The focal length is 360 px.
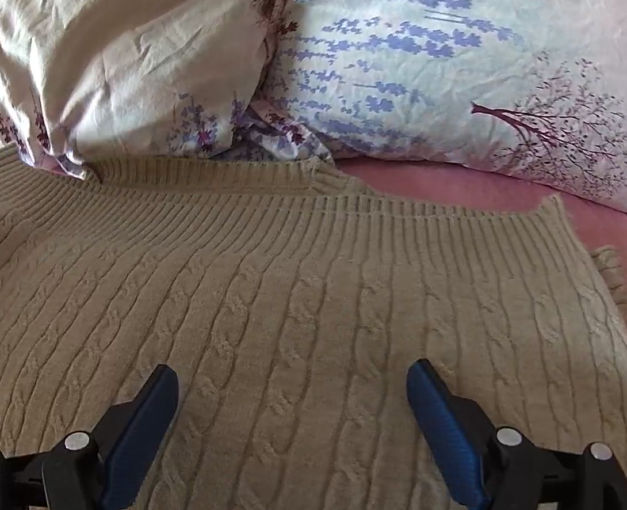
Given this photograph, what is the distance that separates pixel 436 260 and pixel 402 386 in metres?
0.069

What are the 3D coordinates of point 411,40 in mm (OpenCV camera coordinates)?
(60, -127, 177)

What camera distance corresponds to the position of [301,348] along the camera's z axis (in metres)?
0.129

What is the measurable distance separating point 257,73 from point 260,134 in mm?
44

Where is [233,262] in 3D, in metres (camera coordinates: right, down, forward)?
(-0.038, 0.003, 0.165)

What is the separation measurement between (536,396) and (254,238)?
149mm

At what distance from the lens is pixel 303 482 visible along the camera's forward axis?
3.64 inches

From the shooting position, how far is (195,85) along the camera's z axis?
198 millimetres

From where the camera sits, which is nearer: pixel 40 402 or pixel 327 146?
pixel 40 402

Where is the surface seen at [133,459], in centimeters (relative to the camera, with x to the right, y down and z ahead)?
(-4.4, 5.0, 6.7)

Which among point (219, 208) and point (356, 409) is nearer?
point (356, 409)

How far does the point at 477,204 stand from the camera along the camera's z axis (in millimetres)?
212

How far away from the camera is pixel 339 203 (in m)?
0.202

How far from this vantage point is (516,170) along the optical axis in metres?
0.214

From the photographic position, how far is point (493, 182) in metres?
0.227

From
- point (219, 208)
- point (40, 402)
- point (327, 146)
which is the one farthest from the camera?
point (327, 146)

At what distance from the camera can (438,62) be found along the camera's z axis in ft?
0.587

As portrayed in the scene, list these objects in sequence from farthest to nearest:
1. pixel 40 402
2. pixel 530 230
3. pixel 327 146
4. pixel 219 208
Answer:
pixel 327 146 → pixel 219 208 → pixel 530 230 → pixel 40 402

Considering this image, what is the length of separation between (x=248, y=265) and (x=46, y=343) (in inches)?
4.01

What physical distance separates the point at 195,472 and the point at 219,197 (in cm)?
16.3

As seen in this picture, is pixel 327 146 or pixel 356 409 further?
pixel 327 146

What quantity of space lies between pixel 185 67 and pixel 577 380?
262 millimetres

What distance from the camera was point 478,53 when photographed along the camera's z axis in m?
0.167
